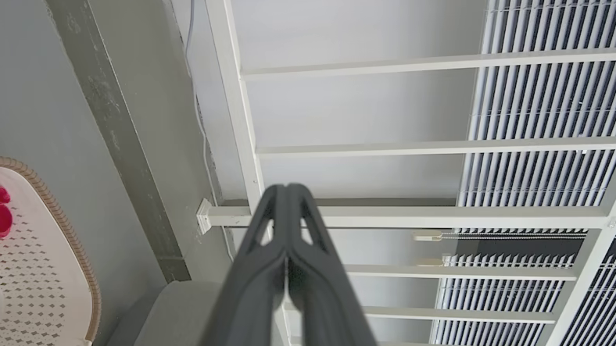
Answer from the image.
camera to the spot at pixel x=407, y=158 longer than camera to the spot at pixel x=385, y=9? Return JSON. Answer: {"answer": true}
Depth check: is the spot at pixel x=33, y=233 in front of the spot at pixel x=280, y=119 from the camera's point of view? Return JSON. Answer: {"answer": true}
If I'm looking through this camera, how far away is the spot at pixel x=449, y=115? Report lengths in cm. Return JSON. Answer: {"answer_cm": 107.1}
